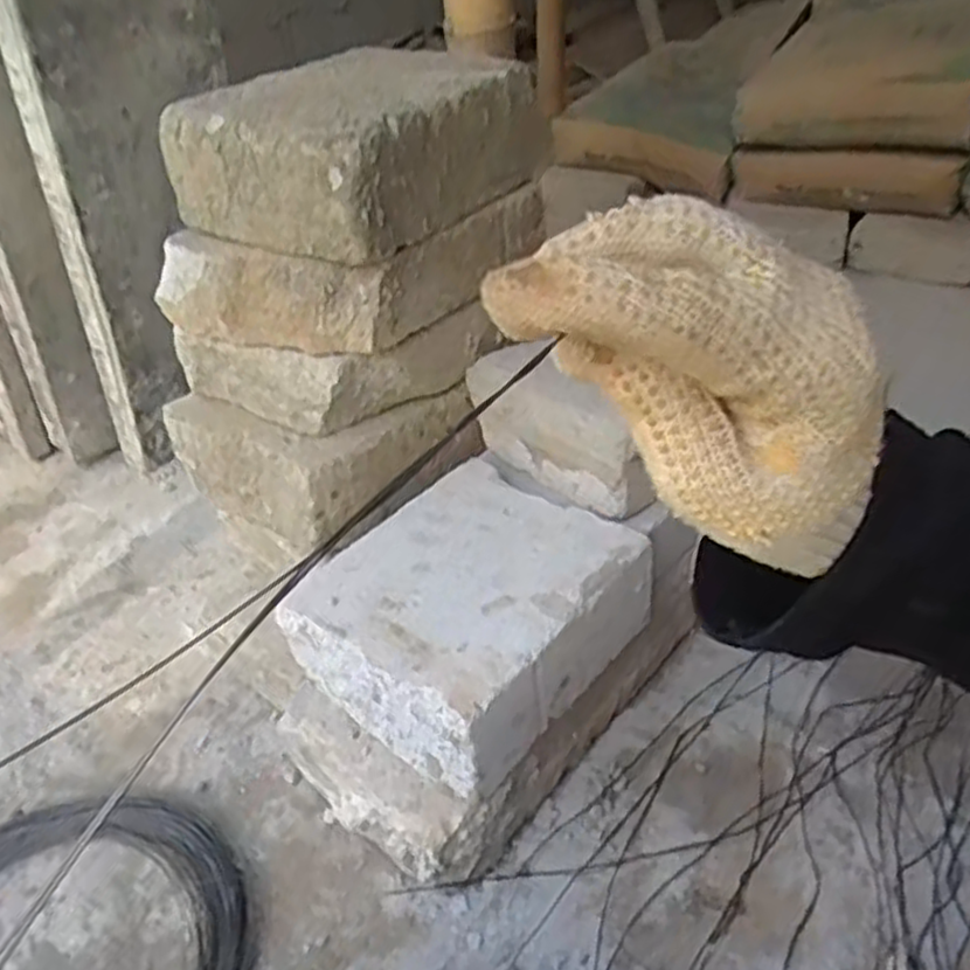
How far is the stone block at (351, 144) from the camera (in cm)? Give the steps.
Opposite edges: (176, 206), (536, 103)
True size ≈ 31.8 cm
Apparent size = √((536 − 176)² + (206 − 103)²) = 374 px
Focal length ≈ 860 px
Depth = focal length × true size ÷ apparent size = 860 × 31.8 ÷ 374 = 73.1 cm
